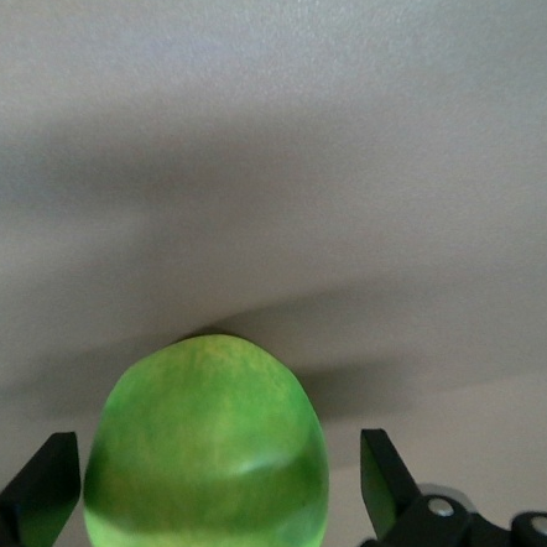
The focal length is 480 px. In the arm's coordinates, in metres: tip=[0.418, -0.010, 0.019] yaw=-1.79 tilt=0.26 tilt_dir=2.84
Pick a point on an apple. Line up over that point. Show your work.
Apple: pixel (206, 456)
Where the gripper would land: (219, 439)
Offset right in the image ≈ 0.000 m
Offset up in the image ≈ 0.020 m (measured in the arm's xy plane; from this camera angle, the point appears below the landing spot)
Image right, in the arm's axes = (cos(yaw), sin(yaw)) = (cos(-1.79), sin(-1.79)) = (-0.217, -0.976)
Image up, in the arm's axes = (-sin(yaw), cos(yaw)) = (0.976, -0.217)
Move = offset right * image right + offset up * image up = 0.000 * (-0.217, -0.976) + 0.020 * (0.976, -0.217) = (0.020, -0.004) m
New position = tip + move = (0.418, -0.010) + (0.020, -0.004) = (0.438, -0.014) m
Length of the move = sqrt(0.020^2 + (-0.004)^2) = 0.02040 m
Lined up before the move (within 0.02 m)? 0.02040 >= 0.02, so no
